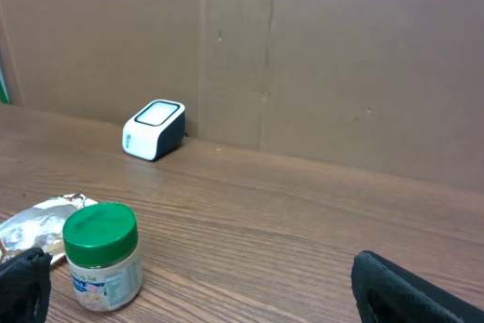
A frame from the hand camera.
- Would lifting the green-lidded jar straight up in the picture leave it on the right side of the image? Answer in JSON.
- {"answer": "no"}
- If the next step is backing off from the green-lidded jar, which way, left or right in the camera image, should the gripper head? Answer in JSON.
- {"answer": "right"}
